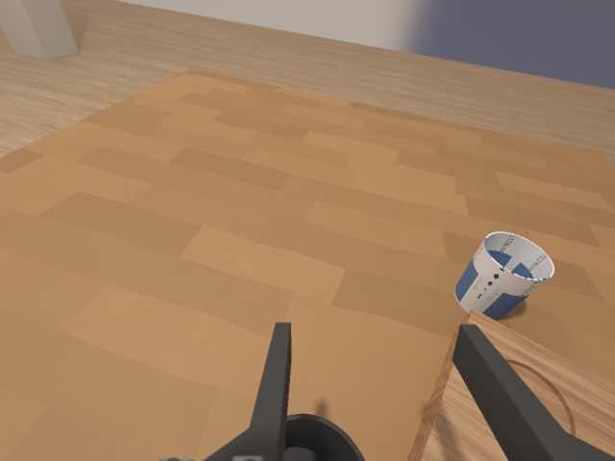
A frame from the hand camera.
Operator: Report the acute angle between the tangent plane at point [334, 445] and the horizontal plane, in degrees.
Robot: 89 degrees
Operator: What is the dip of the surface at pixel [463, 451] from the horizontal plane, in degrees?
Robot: 0 degrees
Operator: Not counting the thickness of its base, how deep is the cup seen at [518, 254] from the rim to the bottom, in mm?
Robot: 49 millimetres
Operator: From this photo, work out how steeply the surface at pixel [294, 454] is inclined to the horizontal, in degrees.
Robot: 0 degrees
